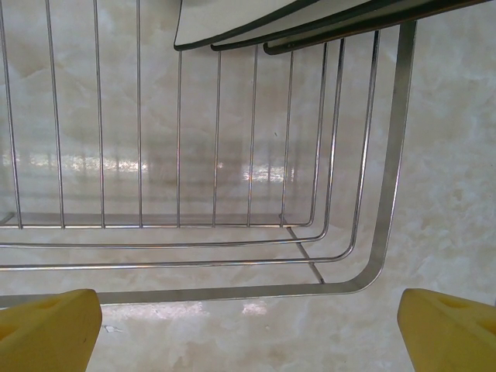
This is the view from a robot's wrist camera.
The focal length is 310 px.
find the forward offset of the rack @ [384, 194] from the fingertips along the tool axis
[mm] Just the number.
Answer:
105
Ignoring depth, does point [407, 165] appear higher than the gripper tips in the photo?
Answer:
yes
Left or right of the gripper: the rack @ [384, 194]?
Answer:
right
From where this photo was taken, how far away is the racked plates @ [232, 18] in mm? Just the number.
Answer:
176
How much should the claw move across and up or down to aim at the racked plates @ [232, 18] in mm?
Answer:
left: 9 and up: 85
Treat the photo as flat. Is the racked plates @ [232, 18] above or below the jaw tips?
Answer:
above
